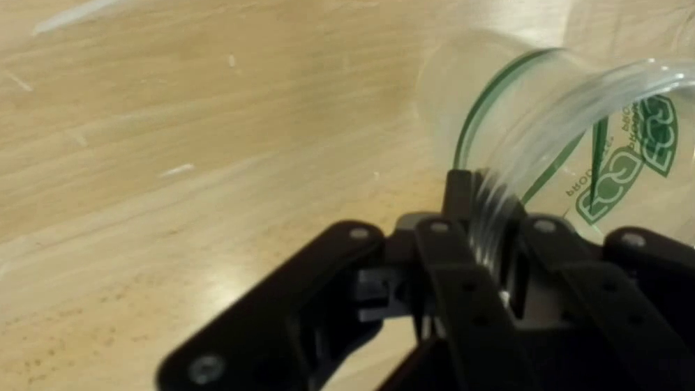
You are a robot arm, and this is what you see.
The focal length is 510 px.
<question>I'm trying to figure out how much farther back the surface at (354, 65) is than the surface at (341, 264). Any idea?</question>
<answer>0.153m</answer>
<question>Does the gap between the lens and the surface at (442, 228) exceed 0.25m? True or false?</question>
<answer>false</answer>
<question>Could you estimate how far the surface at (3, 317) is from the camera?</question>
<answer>0.273m</answer>
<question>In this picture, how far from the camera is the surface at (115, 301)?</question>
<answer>0.282m</answer>
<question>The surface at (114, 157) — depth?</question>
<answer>0.257m</answer>
